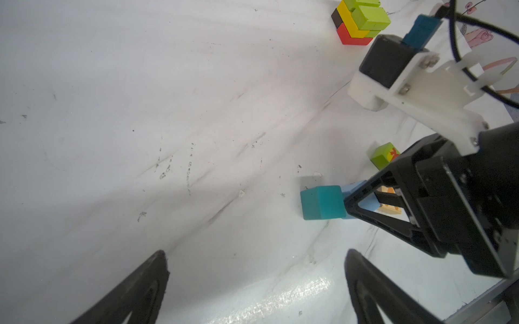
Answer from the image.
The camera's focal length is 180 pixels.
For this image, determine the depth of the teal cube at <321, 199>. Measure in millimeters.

175 mm from the camera.

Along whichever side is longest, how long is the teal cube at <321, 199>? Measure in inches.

Around 1.6 in long.

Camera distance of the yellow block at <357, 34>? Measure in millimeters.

298 mm from the camera.

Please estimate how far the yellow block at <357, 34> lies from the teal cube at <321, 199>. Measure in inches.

Just about 10.9 in.

